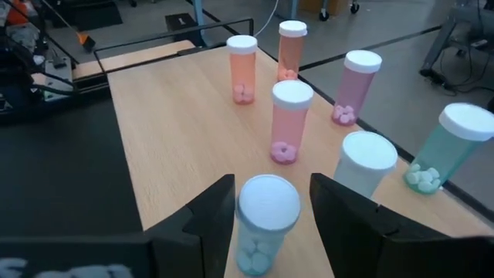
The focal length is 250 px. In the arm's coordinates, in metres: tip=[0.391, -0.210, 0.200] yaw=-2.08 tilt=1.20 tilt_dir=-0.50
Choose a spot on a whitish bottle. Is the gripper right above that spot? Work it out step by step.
Whitish bottle: at (367, 164)
Spot straight below the gripper: (268, 246)
Error right in the picture ≈ 0.045 m
Error up in the picture ≈ 0.010 m
Picture right, in the arm's axes = (cos(yaw), sin(yaw)) = (cos(-2.08), sin(-2.08)) = (-0.487, -0.873)
Picture up, in the arm's axes = (-sin(yaw), cos(yaw)) = (0.873, -0.487)
Move = error right · picture right + error up · picture up = 0.045 · (-0.487, -0.873) + 0.010 · (0.873, -0.487) = (-0.013, -0.044) m
New position = tip + move = (0.391, -0.210) + (-0.013, -0.044) = (0.378, -0.254) m
Distance to move = √((-0.013)² + (-0.044)²) = 0.046 m
Lined up (within 0.02 m)? 0.046 ≥ 0.02, so no
